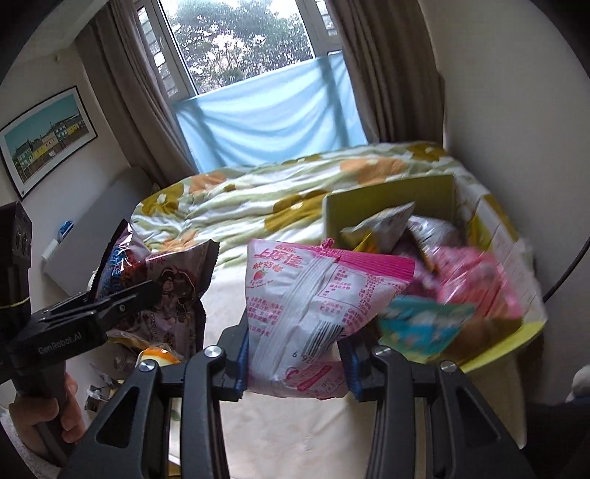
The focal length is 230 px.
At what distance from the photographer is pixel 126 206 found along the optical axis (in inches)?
46.68

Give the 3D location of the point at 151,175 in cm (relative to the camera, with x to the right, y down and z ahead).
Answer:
(-111.9, -59.5, 142.2)

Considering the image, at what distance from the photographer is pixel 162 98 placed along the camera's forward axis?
41.59 inches

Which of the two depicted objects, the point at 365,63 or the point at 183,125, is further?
the point at 183,125

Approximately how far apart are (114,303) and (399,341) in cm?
24.8

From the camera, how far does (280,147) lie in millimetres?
1485

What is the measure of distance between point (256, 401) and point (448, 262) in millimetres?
334

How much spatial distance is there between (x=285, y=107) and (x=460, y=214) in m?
1.361

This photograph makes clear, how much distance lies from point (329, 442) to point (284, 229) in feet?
2.308

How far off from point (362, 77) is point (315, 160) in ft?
1.901

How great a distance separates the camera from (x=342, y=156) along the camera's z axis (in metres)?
1.114

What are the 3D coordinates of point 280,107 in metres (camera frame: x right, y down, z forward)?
(-0.102, -0.963, 1.289)

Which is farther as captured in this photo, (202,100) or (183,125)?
(183,125)

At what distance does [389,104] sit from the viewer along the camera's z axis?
3.477 feet

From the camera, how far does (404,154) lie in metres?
1.003

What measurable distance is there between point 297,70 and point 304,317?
61.05 inches

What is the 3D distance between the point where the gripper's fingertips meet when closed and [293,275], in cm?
3.5

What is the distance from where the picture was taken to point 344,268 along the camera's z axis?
10.5cm

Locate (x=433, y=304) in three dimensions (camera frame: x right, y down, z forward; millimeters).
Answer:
(144, 55, 201)

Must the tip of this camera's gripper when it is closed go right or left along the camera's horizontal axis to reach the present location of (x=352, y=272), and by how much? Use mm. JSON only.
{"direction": "right", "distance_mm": 25}

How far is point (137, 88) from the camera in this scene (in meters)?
0.898

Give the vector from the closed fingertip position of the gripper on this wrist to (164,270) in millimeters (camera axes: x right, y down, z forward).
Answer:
(-106, -22, 28)

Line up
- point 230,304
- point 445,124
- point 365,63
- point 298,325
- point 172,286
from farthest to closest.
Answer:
1. point 445,124
2. point 365,63
3. point 230,304
4. point 172,286
5. point 298,325

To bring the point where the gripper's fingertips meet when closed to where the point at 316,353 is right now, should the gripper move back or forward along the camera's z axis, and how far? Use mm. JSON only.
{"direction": "back", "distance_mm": 50}

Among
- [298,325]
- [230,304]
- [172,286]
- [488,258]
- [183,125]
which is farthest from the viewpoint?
[183,125]

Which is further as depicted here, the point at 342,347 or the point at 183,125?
the point at 183,125

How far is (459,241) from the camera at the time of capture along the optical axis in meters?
0.298
